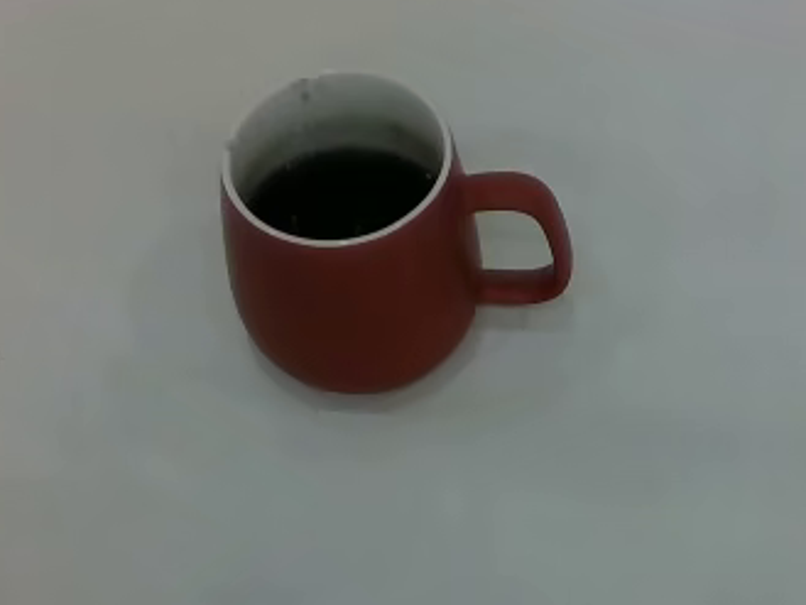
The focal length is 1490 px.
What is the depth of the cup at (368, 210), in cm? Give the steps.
Actual span ≈ 11.2 cm
Opposite edges: (293, 85), (452, 349)
Span in pixels = √((452 − 293)² + (349 − 85)²) = 308 px
Distance from the camera = focal length × actual span ÷ span in pixels = 1490 × 11.2 ÷ 308 = 54.2 cm
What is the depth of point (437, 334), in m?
0.560
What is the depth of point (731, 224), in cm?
62.6
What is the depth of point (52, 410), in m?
0.582
